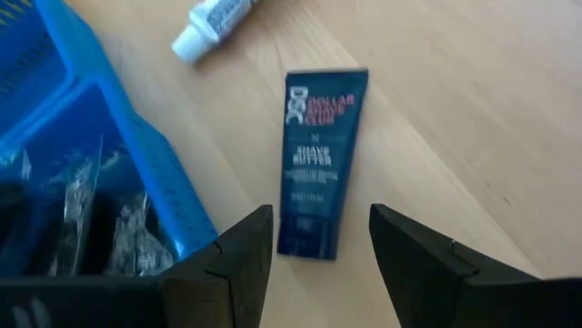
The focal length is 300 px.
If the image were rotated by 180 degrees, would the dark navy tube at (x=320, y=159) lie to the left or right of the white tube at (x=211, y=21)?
left

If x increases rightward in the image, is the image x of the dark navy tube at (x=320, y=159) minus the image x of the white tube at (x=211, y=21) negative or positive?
positive

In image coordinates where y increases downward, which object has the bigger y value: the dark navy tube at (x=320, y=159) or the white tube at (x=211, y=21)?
the dark navy tube

